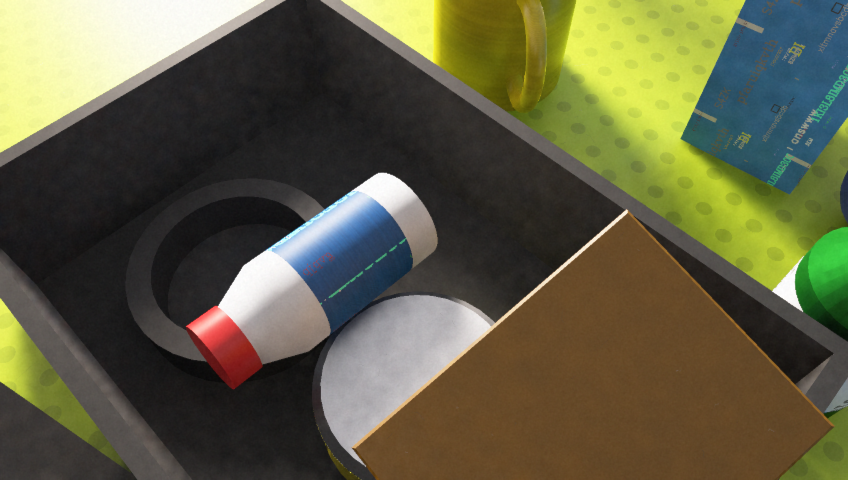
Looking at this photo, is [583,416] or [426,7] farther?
[426,7]

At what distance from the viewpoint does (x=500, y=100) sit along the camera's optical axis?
0.390 m

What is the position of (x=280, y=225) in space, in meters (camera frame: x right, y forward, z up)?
(-0.074, 0.347, 0.007)

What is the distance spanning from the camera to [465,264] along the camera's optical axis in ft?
1.104

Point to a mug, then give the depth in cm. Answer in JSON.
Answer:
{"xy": [499, 47], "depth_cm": 35.8}

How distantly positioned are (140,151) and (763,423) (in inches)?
11.41

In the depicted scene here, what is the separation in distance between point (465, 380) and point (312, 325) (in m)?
0.104

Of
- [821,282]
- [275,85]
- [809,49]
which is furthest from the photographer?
[275,85]

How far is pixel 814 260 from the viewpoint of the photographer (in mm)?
248

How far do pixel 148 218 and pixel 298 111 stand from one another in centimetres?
10.4

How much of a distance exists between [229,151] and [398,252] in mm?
149

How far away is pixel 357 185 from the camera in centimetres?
36.4

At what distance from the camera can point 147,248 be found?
31.3 cm

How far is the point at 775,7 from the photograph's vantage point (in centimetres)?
30.0

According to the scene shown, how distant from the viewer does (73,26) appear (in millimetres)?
440

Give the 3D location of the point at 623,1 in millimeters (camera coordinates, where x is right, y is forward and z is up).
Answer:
(135, 453, 161)

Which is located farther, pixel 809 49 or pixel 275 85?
pixel 275 85

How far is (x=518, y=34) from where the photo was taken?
35.0 centimetres
